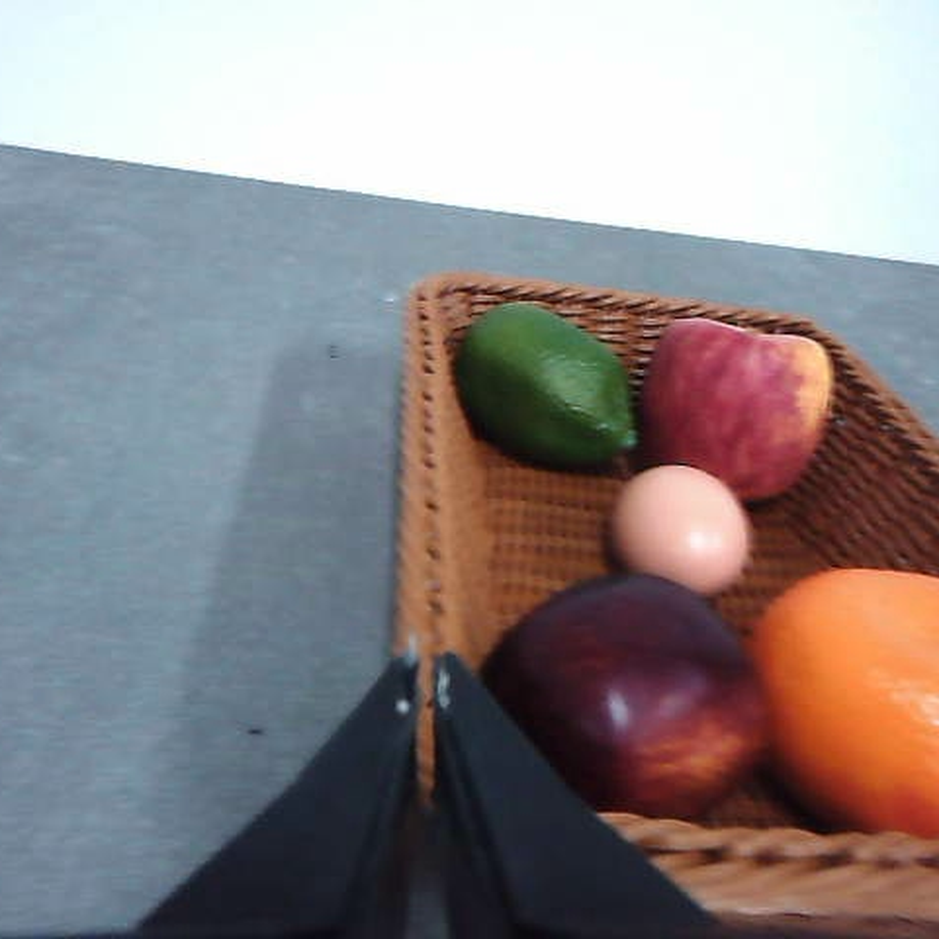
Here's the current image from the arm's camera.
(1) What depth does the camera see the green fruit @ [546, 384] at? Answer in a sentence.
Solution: Looking through the camera, the green fruit @ [546, 384] is about 34.8 centimetres away.
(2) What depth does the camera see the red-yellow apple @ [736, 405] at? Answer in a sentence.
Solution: Looking through the camera, the red-yellow apple @ [736, 405] is about 33.1 centimetres away.
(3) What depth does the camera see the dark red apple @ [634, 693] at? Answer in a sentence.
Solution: Looking through the camera, the dark red apple @ [634, 693] is about 19.7 centimetres away.
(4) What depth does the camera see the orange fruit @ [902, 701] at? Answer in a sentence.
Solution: Looking through the camera, the orange fruit @ [902, 701] is about 20.7 centimetres away.
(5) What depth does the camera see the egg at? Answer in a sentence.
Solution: Looking through the camera, the egg is about 28.9 centimetres away.
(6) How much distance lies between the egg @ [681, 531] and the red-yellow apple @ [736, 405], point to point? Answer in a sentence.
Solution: The distance separating the egg and the red-yellow apple @ [736, 405] is roughly 6.8 centimetres.
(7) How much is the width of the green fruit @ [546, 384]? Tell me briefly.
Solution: Width-wise, the green fruit @ [546, 384] comes in at 5.9 centimetres.
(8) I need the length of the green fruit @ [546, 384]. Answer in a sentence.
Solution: The physical length of the green fruit @ [546, 384] comes to roughly 8.3 centimetres.
